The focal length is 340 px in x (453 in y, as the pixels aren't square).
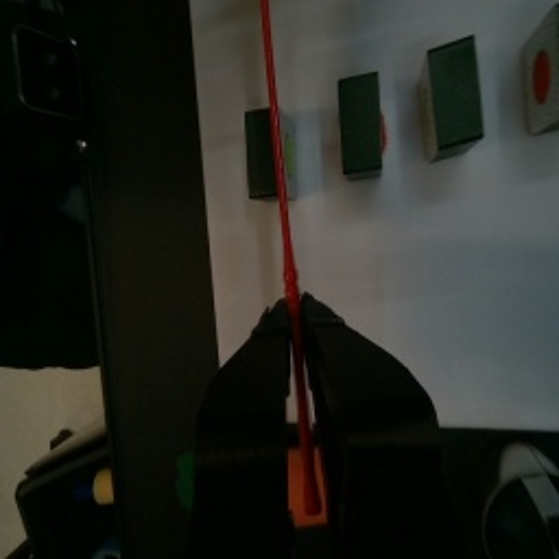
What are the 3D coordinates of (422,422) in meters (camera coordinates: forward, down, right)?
(0.073, 0.023, 0.030)

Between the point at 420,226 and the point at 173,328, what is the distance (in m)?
0.178

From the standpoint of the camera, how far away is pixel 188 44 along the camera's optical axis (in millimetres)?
234

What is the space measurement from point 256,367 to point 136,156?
21.0 cm

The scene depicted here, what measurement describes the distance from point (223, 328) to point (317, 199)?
94mm

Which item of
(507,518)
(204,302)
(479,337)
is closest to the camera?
(507,518)

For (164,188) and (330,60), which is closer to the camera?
(330,60)

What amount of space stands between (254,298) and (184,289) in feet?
0.180

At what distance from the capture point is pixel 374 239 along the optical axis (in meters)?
0.208

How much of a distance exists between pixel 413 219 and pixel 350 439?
0.502ft

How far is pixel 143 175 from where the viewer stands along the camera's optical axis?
0.252 metres

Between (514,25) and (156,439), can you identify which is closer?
(514,25)

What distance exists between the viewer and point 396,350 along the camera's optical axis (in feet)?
0.688

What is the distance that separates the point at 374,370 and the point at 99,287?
25.3 cm

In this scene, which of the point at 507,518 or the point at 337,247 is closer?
the point at 507,518

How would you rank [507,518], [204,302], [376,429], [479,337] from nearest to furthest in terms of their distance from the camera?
[376,429] < [507,518] < [479,337] < [204,302]

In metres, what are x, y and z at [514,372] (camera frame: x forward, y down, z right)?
(0.192, 0.039, 0.132)

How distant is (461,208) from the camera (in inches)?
7.61

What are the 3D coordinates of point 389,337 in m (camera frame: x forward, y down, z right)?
(0.210, 0.026, 0.067)

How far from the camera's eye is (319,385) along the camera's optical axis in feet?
0.316

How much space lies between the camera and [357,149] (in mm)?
170

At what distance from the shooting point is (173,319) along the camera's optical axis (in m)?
0.254

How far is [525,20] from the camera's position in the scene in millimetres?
179
